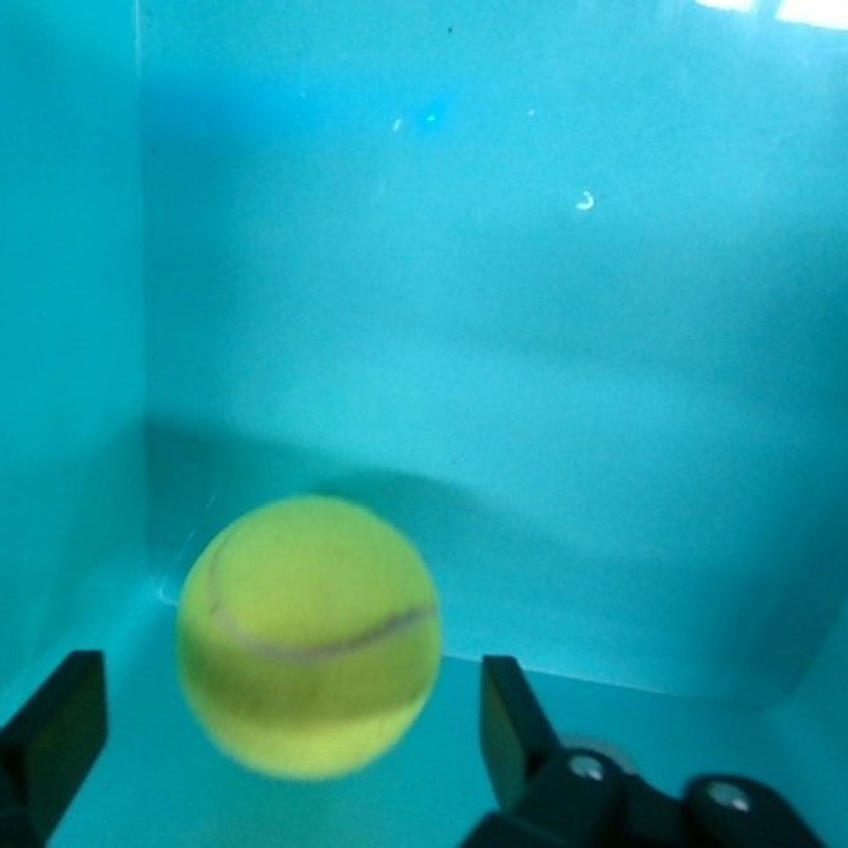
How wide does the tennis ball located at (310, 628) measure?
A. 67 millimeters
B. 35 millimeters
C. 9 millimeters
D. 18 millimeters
A

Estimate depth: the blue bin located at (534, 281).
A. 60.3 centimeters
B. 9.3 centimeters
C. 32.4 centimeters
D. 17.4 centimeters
D

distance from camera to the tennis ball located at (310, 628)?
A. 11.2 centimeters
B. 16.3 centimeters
B

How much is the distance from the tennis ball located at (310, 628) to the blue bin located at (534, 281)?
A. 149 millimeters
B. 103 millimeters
B

